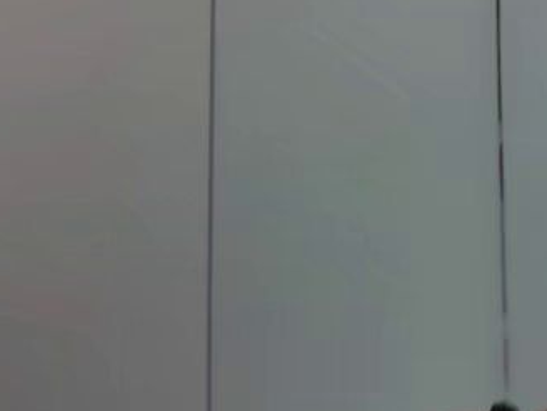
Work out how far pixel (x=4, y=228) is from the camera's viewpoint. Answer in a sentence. That's 62.2 centimeters.
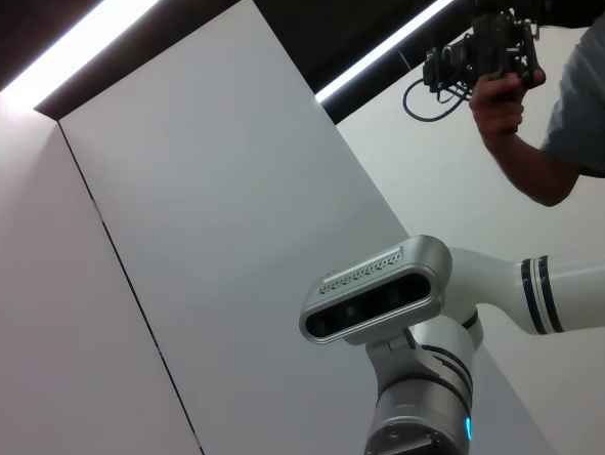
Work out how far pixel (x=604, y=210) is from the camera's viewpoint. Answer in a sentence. That's 211.2 centimeters.
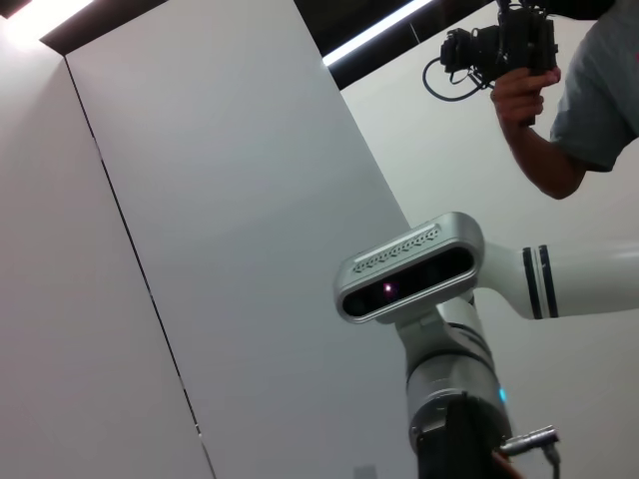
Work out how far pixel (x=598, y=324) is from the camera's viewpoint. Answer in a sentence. That's 206.7 centimeters.
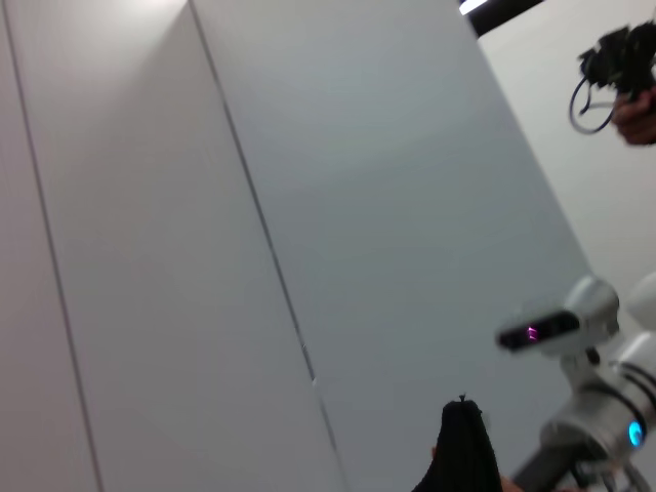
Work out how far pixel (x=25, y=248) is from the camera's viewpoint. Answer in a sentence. That's 56.4 centimeters.
